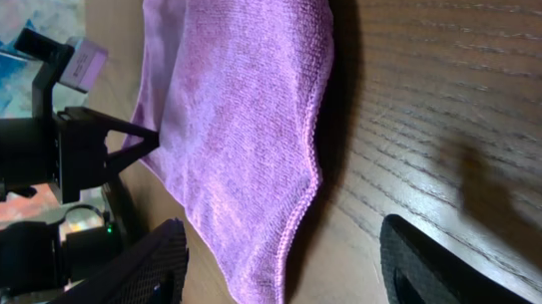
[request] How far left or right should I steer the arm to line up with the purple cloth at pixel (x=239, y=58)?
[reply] Left 2.3 cm
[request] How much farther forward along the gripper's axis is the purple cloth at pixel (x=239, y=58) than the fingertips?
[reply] Approx. 11.6 cm
